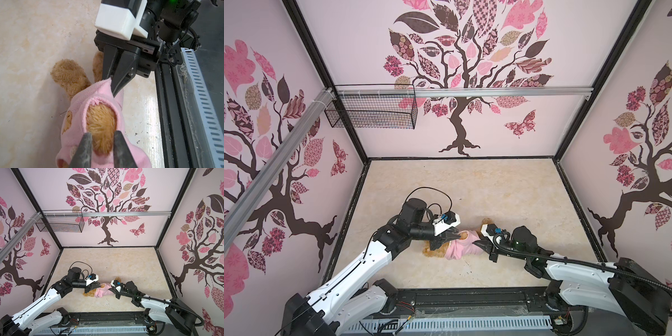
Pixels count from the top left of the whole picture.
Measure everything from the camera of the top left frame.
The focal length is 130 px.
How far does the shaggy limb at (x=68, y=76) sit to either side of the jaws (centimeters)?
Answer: left 6.1 centimeters
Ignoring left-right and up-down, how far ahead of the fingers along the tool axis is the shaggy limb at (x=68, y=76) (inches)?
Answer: approximately 6.2 inches
